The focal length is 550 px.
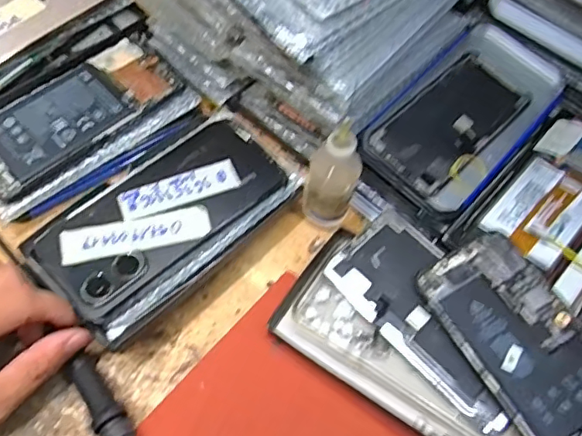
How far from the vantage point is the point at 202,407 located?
348 mm

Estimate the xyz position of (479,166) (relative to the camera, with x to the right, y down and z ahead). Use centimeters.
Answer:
(14.3, -3.9, 41.5)

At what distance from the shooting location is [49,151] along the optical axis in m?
0.402

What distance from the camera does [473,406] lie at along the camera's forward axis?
1.121 feet

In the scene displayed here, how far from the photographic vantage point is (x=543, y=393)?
0.334 m

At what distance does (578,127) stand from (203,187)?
0.299 meters

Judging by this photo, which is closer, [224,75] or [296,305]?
[296,305]

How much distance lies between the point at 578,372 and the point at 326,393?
157 millimetres

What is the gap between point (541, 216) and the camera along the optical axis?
0.396 meters

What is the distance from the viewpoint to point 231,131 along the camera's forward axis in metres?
0.409

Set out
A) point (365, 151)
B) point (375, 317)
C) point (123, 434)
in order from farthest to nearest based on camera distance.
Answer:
point (365, 151) → point (375, 317) → point (123, 434)

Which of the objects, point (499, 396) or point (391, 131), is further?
point (391, 131)

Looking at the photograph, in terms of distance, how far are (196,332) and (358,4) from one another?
0.790ft

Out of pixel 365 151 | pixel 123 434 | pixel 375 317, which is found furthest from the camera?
pixel 365 151

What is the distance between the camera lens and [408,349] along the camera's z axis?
1.188 feet

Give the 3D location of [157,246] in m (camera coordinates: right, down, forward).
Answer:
(-0.088, 0.019, 0.360)

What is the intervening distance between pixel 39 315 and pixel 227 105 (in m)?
0.228

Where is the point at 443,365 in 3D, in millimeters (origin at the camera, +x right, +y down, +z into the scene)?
(99, 96, 355)

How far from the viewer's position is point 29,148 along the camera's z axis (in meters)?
0.403

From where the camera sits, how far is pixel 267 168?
39.1 centimetres

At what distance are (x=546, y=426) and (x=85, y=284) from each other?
0.964ft

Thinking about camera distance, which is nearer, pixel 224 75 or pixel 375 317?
pixel 375 317

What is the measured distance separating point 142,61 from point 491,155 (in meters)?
0.284
